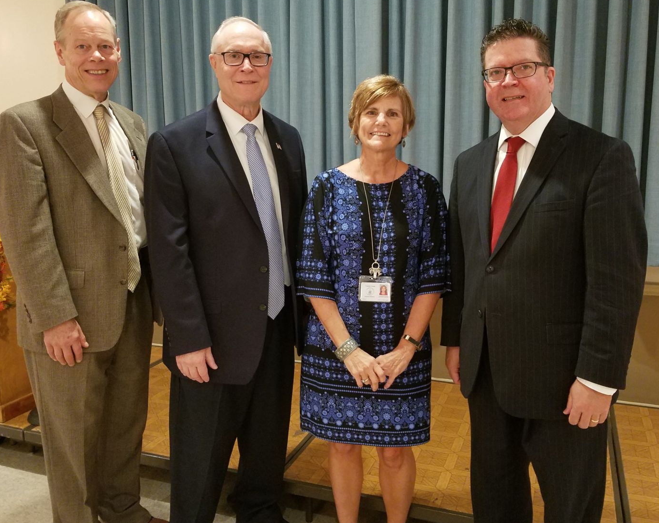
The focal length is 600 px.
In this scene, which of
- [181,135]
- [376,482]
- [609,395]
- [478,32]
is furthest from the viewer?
[478,32]

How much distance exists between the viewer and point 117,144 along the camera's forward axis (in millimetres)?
2076

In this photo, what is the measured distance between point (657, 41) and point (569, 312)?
1.70m

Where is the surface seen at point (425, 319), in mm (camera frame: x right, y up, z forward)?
(305, -185, 1912)

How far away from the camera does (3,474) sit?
9.42 ft

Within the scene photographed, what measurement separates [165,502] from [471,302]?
171cm

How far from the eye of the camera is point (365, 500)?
2.28m

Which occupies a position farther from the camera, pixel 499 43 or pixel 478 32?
pixel 478 32

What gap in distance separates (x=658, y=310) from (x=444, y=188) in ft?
3.89

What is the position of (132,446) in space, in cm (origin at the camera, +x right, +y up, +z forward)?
(-75, -70, 227)

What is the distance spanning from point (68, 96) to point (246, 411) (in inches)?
49.1

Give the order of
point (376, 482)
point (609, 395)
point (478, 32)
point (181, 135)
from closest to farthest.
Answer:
point (609, 395) < point (181, 135) < point (376, 482) < point (478, 32)

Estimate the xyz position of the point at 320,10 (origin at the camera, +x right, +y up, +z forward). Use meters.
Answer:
(-0.05, 1.32, 3.16)

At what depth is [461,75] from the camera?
2.96 meters

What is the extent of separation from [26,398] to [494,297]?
251 cm

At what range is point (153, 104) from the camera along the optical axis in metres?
3.64

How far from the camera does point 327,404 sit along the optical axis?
197cm

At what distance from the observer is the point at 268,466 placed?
227cm

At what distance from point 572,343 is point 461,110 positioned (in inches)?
66.3

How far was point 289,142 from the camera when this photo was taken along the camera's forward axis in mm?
2148

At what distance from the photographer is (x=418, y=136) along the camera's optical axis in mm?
3092

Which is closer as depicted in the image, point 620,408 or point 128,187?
point 128,187
